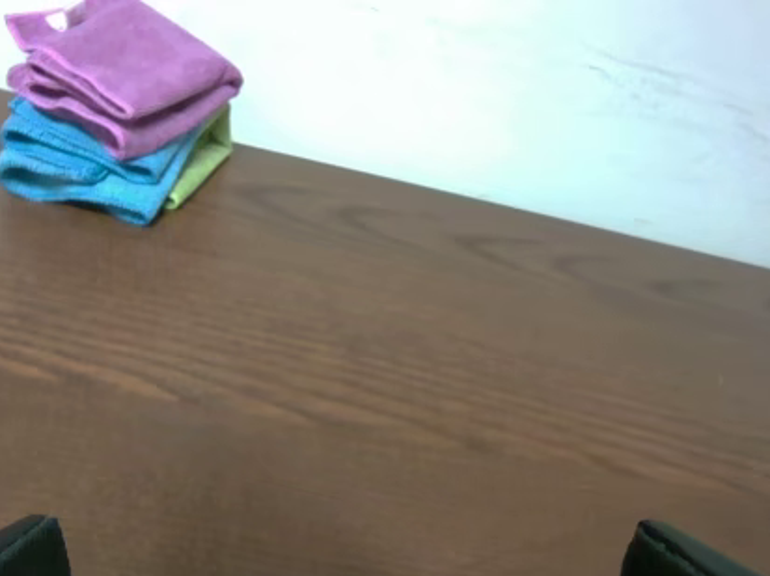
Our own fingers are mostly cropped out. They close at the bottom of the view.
<question>does the gripper need to shift left to line up with the purple cloth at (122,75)</question>
<answer>yes</answer>
<question>How far does the TCP still need to travel forward to reach the level of the purple cloth? I need it in inches.</question>
<answer>14.6 inches</answer>
<question>What up/down adjustment of the end effector, in its own frame, centers it on the purple cloth? I need it in inches.</question>
<answer>up: 2.0 inches</answer>
